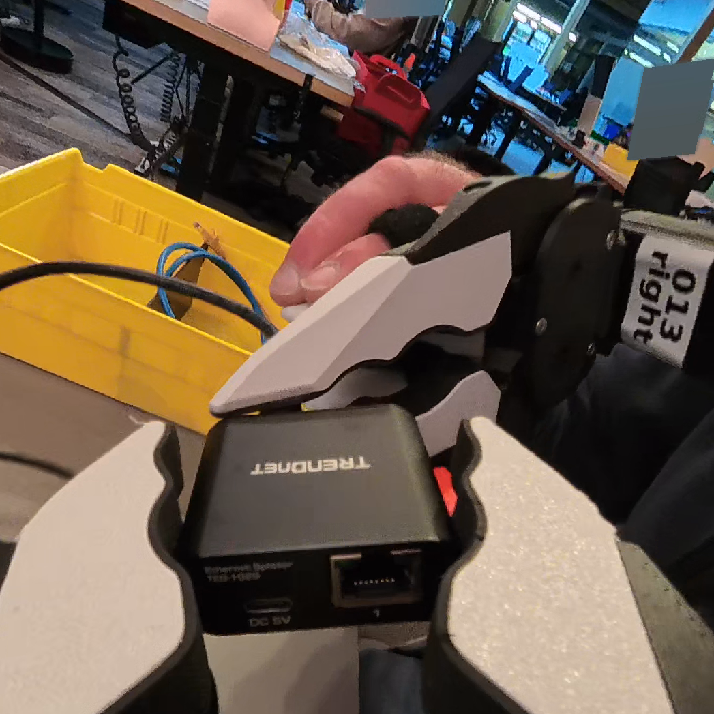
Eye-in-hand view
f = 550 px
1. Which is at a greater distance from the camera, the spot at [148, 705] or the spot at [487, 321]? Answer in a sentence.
As for the spot at [148, 705] and the spot at [487, 321], the farther away is the spot at [487, 321].
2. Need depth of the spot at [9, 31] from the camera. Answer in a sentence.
The spot at [9, 31] is at a depth of 3.295 m.
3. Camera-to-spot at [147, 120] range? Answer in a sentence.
The spot at [147, 120] has a depth from the camera of 3.386 m.
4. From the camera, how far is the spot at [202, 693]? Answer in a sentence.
The scene depth at the spot at [202, 693] is 0.066 m.
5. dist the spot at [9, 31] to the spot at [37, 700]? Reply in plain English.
Straight-line distance, the spot at [9, 31] to the spot at [37, 700]: 4.136 m.
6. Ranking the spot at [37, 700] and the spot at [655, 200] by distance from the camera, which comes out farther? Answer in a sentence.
Of the spot at [37, 700] and the spot at [655, 200], the camera is farther from the spot at [655, 200].
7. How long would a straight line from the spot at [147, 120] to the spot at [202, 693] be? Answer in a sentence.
distance from the spot at [147, 120] to the spot at [202, 693] is roughly 3.769 m
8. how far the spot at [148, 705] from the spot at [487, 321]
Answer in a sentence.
The distance from the spot at [148, 705] to the spot at [487, 321] is 0.149 m.
